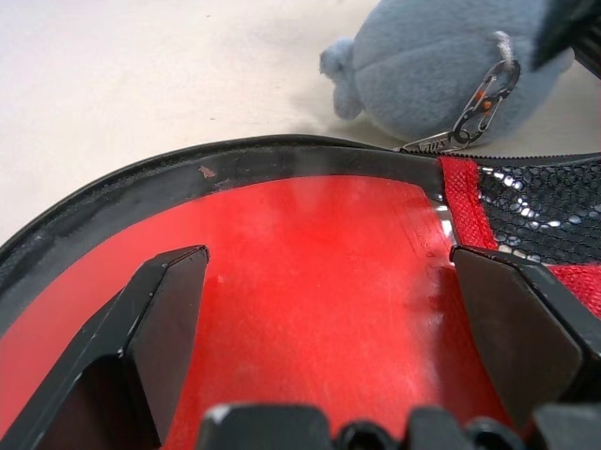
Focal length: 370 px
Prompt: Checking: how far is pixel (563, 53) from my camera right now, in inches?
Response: 4.8 in.

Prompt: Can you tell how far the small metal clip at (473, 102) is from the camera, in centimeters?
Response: 13.0 cm.

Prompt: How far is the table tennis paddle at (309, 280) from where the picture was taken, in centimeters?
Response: 11.1 cm.

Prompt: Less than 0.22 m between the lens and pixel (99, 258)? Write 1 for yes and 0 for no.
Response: 1

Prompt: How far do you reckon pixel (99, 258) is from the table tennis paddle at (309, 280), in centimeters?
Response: 6.9 cm.

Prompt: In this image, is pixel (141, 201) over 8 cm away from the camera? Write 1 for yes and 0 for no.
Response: 1

